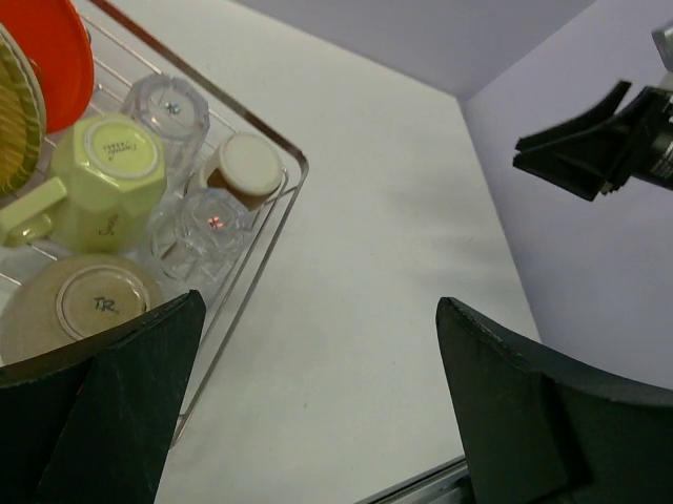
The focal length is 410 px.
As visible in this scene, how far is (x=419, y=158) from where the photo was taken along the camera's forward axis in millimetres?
762

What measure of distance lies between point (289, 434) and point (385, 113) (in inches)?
22.32

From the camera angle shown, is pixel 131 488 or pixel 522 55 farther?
pixel 522 55

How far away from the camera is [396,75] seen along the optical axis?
0.829 meters

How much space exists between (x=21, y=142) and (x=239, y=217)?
15.8 cm

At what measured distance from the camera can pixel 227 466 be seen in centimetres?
38.0

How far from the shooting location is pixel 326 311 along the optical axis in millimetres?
512

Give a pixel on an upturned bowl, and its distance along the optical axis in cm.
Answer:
[87, 305], 28.0 cm

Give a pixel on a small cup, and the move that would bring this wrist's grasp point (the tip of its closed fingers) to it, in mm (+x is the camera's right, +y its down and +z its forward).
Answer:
[244,169], offset (-76, -95, 224)

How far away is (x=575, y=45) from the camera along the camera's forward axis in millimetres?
794

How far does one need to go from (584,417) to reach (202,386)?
1.255 feet

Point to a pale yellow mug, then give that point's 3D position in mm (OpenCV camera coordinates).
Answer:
(106, 162), at (-154, -62, 275)

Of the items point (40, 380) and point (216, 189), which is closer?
point (40, 380)

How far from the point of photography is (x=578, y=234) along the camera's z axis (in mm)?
783

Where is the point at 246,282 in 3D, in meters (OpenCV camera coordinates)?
(-0.099, 0.032, 0.460)

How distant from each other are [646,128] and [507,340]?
33.9 cm

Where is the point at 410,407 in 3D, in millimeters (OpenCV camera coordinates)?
(99, 200, 535)

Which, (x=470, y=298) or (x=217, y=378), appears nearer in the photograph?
(x=217, y=378)

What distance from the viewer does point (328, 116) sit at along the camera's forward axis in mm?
651

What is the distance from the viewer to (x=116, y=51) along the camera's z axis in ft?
1.537
